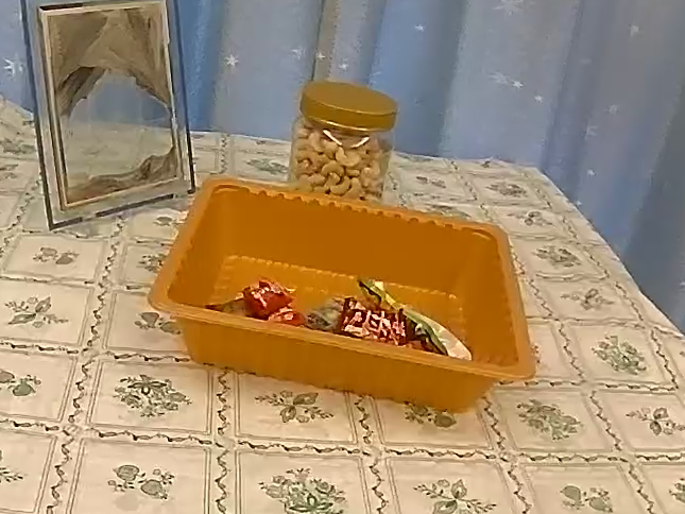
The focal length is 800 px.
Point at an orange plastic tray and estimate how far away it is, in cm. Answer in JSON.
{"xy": [450, 229], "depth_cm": 67.8}
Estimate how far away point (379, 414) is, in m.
0.566
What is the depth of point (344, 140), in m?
0.726
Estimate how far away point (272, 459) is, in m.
0.518
